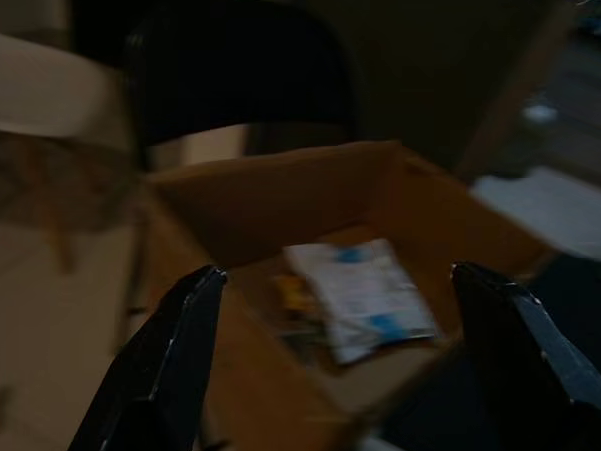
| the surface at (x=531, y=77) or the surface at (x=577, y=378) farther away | surface at (x=531, y=77) |
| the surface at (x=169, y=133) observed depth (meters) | 0.481 |
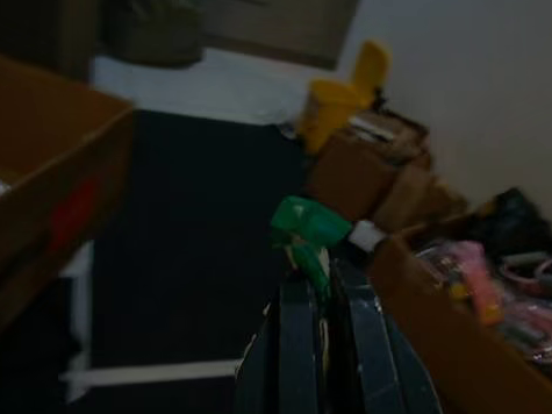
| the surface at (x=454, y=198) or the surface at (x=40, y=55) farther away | surface at (x=454, y=198) |
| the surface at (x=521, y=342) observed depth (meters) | 0.798 |
